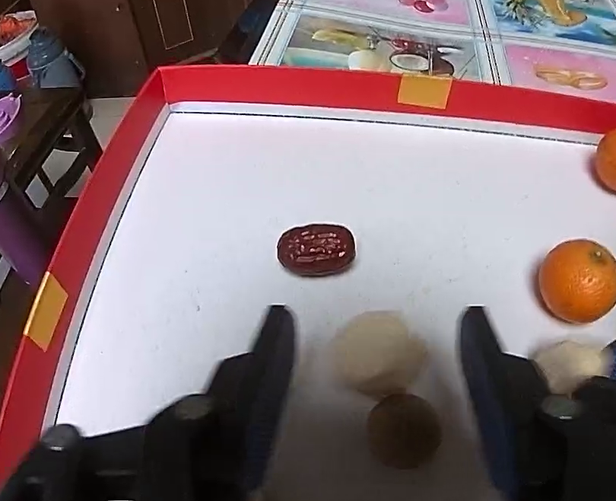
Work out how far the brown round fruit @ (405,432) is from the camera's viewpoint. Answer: 12.4 cm.
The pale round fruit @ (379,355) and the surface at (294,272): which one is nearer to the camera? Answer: The pale round fruit @ (379,355).
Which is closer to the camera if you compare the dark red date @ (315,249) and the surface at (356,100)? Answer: The dark red date @ (315,249).
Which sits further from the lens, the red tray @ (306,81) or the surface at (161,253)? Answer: The red tray @ (306,81).
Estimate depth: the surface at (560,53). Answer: 27.2 cm.
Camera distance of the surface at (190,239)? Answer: 18.7 cm.
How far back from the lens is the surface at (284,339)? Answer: 11.8 cm.
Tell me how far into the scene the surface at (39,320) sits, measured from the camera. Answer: 14.2 cm.
